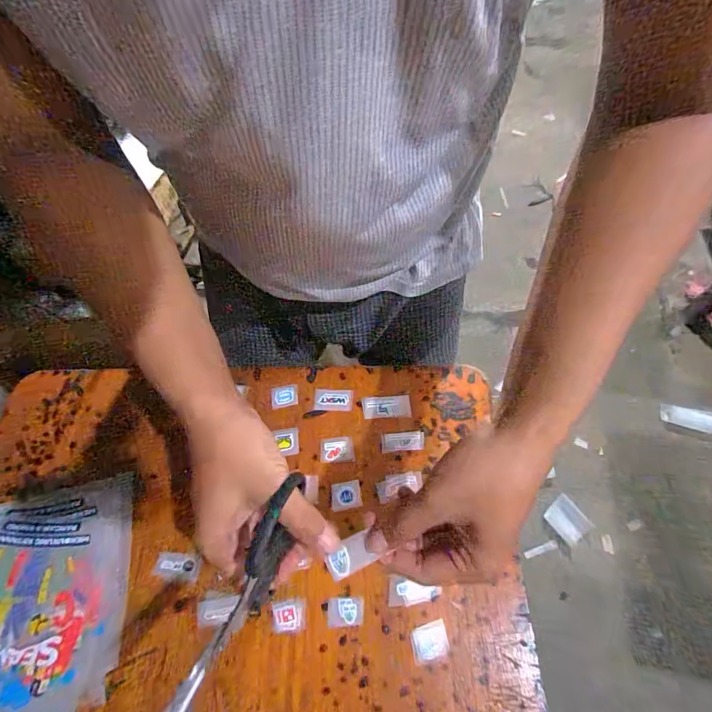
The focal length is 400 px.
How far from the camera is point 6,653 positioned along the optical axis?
0.372m

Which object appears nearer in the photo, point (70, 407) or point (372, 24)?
point (372, 24)

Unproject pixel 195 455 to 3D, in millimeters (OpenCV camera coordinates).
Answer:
(-107, 66, 267)

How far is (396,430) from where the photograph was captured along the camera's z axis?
471 millimetres

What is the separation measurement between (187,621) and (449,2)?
502 mm

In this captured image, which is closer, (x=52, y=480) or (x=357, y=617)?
(x=357, y=617)

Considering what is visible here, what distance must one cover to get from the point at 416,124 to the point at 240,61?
0.110 m

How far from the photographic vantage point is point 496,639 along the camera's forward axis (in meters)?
0.370

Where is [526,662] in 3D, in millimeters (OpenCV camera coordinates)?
(152, 274, 358)

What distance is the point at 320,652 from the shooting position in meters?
0.367

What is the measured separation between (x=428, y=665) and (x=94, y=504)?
377 millimetres

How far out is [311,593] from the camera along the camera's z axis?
39.0cm

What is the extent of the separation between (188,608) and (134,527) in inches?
4.04

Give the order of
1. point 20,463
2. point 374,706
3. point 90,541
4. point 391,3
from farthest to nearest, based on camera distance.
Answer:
point 20,463, point 90,541, point 374,706, point 391,3

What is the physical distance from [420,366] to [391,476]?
14.2cm

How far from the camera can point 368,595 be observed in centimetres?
38.9

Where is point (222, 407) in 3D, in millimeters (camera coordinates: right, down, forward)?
(-95, 37, 285)

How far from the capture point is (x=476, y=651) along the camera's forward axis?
1.207 feet

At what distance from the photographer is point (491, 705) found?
35.0 centimetres

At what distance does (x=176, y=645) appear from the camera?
37.3cm

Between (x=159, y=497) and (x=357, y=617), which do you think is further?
(x=159, y=497)

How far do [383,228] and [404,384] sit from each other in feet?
0.721

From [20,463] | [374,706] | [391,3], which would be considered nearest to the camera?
[391,3]
